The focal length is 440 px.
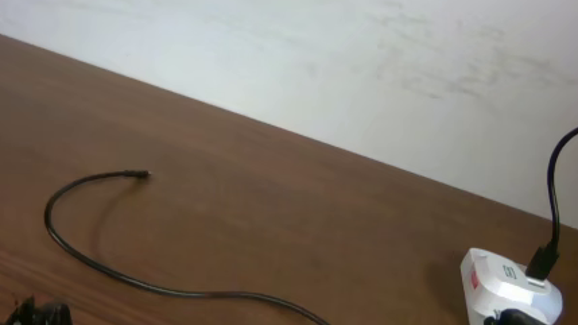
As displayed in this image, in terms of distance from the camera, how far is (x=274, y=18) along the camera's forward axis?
0.585 metres

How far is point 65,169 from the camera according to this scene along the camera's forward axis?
42.1 cm

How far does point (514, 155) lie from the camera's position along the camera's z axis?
593 mm

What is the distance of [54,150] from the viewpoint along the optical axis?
0.444m

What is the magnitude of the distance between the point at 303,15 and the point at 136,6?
0.240 meters

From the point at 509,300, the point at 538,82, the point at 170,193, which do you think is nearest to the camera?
the point at 509,300

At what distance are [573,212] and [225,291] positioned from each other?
0.523 m

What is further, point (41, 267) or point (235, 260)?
point (235, 260)

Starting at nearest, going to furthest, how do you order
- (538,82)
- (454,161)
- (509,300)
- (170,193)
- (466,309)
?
(509,300), (466,309), (170,193), (538,82), (454,161)

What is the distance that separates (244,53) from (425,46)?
24.2 centimetres

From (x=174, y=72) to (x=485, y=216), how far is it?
481mm

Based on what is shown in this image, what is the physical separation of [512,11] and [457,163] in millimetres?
207

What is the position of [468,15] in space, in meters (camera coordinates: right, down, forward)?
(0.219, -0.179, 0.534)

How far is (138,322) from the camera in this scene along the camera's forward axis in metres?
0.293

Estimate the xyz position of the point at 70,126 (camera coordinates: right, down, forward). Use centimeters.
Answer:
(-24.9, -4.1, 49.6)

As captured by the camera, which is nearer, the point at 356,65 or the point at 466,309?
the point at 466,309

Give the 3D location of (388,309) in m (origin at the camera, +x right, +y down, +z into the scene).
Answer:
(0.085, 0.125, 0.370)

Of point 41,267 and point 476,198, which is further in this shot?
point 476,198

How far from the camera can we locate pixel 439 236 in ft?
1.637

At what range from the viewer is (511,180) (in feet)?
1.997

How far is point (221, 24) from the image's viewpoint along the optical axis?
604 millimetres

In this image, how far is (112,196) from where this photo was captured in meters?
0.405

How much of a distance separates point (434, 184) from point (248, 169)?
0.911 ft
